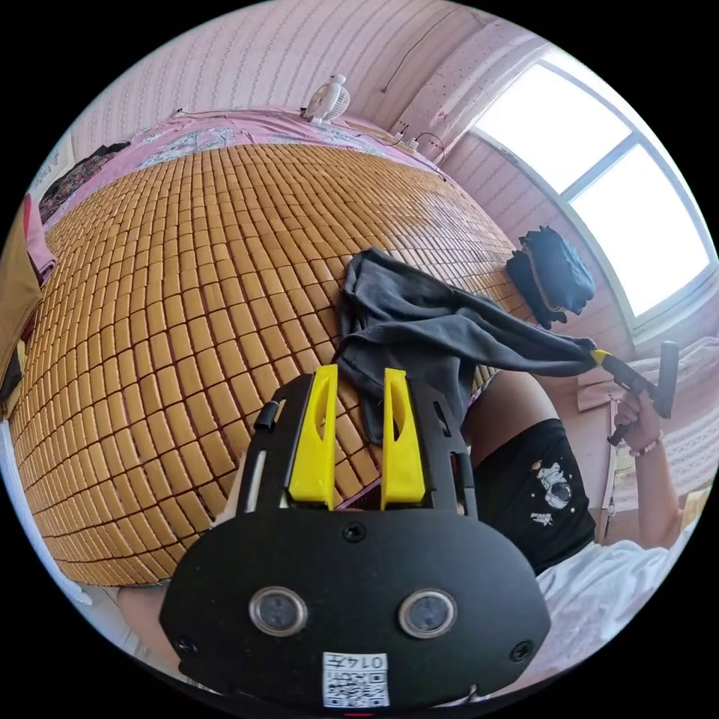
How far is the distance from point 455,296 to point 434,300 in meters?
0.038

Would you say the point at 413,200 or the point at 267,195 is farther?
the point at 413,200

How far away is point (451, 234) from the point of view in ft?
1.527

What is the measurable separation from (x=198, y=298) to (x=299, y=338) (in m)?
0.126

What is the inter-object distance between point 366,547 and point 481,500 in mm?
296

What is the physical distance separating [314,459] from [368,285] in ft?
0.784

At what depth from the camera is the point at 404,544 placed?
42mm

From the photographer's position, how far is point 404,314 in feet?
0.864

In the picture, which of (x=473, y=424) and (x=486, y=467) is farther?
(x=473, y=424)

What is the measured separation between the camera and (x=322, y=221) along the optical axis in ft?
0.964

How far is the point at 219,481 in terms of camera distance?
14.2cm

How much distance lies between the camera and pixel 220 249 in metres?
0.211

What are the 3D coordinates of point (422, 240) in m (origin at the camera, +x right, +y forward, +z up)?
(0.125, 0.382, 0.260)

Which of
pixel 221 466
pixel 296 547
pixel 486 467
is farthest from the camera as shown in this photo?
pixel 486 467

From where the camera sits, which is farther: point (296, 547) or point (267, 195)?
point (267, 195)

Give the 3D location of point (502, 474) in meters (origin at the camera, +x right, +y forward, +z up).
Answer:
(0.201, 0.238, -0.153)

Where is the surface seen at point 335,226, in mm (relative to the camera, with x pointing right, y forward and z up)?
(-42, 300, 228)

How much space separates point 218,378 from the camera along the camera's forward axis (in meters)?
0.171

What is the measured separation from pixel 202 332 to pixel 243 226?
0.573 feet

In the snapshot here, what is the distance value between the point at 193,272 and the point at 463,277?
0.472 meters

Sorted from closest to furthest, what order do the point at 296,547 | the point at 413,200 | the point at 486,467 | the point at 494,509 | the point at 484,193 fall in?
the point at 296,547
the point at 494,509
the point at 486,467
the point at 413,200
the point at 484,193

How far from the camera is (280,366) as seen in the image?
199mm

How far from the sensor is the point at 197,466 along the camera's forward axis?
13.8 centimetres
